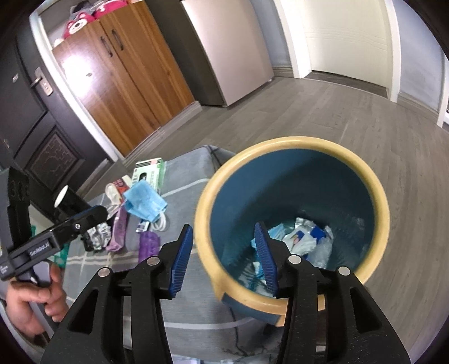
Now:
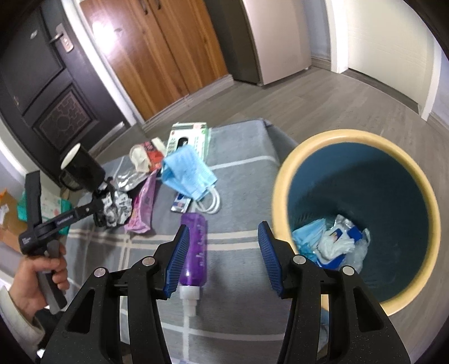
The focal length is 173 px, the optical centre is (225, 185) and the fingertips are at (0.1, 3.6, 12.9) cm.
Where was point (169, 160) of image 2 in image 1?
[127, 194]
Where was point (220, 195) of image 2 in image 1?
[169, 215]
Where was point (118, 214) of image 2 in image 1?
[102, 239]
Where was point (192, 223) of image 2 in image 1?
[149, 240]
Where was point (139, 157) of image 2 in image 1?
[112, 193]
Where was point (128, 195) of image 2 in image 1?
[107, 223]
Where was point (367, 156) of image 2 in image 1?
[303, 158]
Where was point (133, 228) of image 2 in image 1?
[111, 248]
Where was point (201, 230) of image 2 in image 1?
[155, 244]
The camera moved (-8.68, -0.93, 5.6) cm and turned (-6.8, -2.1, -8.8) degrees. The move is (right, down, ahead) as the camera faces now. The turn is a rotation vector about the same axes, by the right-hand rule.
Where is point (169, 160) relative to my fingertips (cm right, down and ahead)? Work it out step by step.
Match in image 1: (127, 194)
Lens distortion: too large to triangulate
Depth ≈ 21.8 cm
Right of the camera ≈ -7.3 cm
Down from the camera ≈ -3.3 cm
From the fingertips = (right, down, depth) - fingertips = (-7.3, -3.3, 21.8) - (0.1, 3.6, 12.9) = (-7.4, -6.9, 8.9) cm
Between the fingers? no
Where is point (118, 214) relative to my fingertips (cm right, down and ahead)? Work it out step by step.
Match in image 1: (102, 239)
Lens distortion: too large to triangulate
Depth ≈ 26.1 cm
Right of the camera ≈ -18.8 cm
Down from the camera ≈ 5.1 cm
From the fingertips = (right, down, depth) - fingertips = (-18.8, 5.1, 26.1) - (0.1, 3.6, 12.9) = (-18.9, 1.5, 13.2) cm
Between the fingers? no
